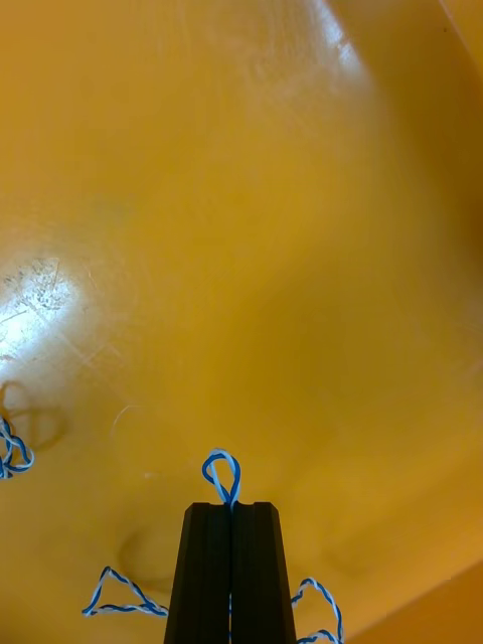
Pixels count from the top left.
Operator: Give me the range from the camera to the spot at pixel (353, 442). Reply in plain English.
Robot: The camera is separated from the spot at pixel (353, 442) by 14.8 centimeters.
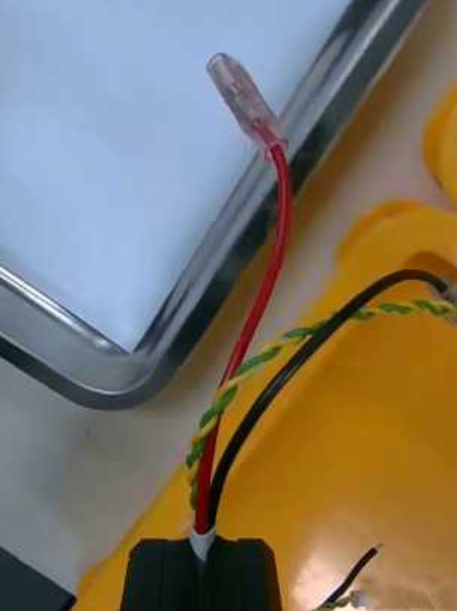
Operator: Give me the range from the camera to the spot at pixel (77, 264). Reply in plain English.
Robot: The camera is separated from the spot at pixel (77, 264) by 28.2 centimeters.
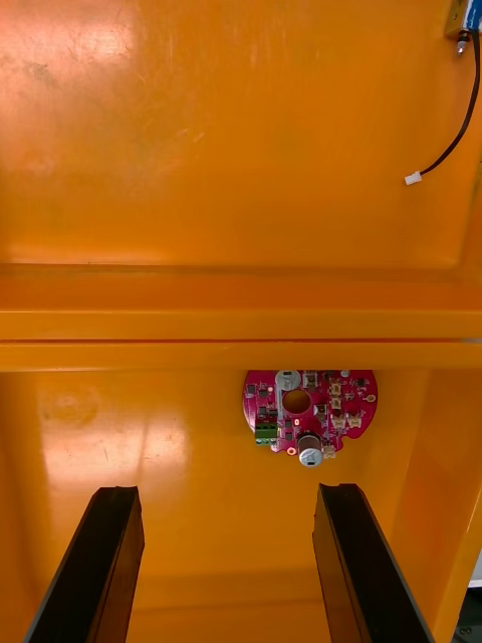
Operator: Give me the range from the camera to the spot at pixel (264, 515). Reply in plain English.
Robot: The camera is separated from the spot at pixel (264, 515) by 31.5 centimeters.
